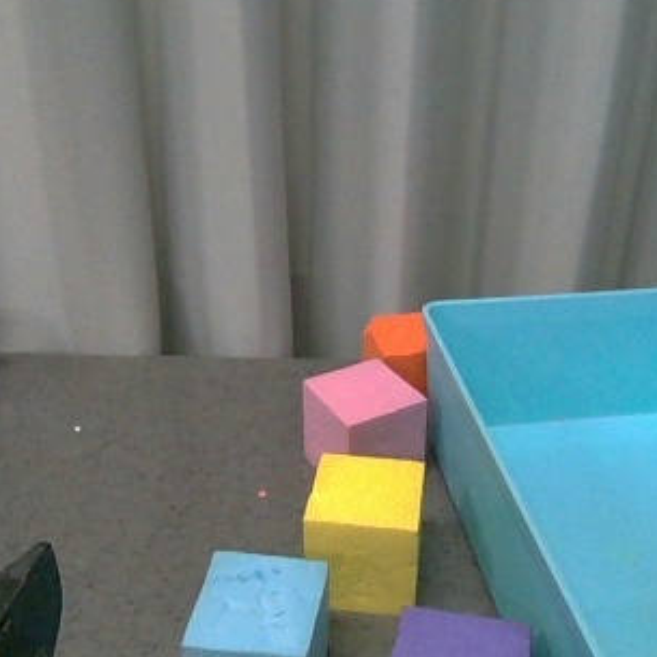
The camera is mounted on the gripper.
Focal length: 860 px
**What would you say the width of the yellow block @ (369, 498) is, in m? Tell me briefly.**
A grasp on the yellow block @ (369, 498) requires a jaw opening of about 0.058 meters.

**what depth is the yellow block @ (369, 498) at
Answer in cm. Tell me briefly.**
Measured from the camera, the yellow block @ (369, 498) is 44.9 centimeters away.

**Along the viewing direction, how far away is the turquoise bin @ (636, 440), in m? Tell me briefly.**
In this image, the depth of the turquoise bin @ (636, 440) is roughly 0.609 meters.

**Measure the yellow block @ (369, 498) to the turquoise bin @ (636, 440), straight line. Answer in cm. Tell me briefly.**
As the crow flies, the yellow block @ (369, 498) to the turquoise bin @ (636, 440) is 25.5 centimeters.

